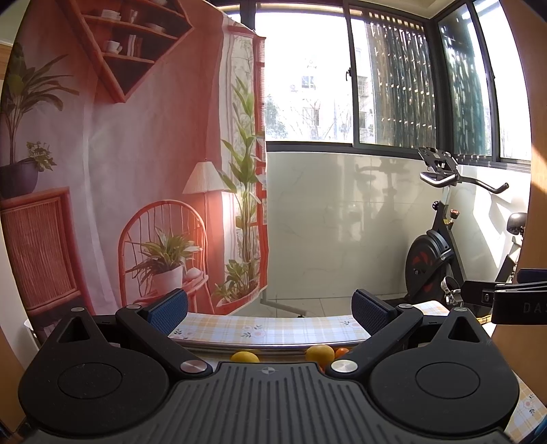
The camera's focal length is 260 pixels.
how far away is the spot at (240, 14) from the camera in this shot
The spot at (240, 14) has a depth from the camera of 1.346 m.
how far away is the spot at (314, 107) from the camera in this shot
The spot at (314, 107) has a depth from the camera of 1.527 m.
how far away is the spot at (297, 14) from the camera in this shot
The spot at (297, 14) has a depth from the camera of 1.344 m.
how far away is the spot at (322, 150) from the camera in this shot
The spot at (322, 150) has a depth from the camera of 1.504 m.
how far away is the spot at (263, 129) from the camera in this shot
The spot at (263, 129) has a depth from the camera of 1.295 m.
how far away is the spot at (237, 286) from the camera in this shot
The spot at (237, 286) has a depth from the camera of 1.243 m.
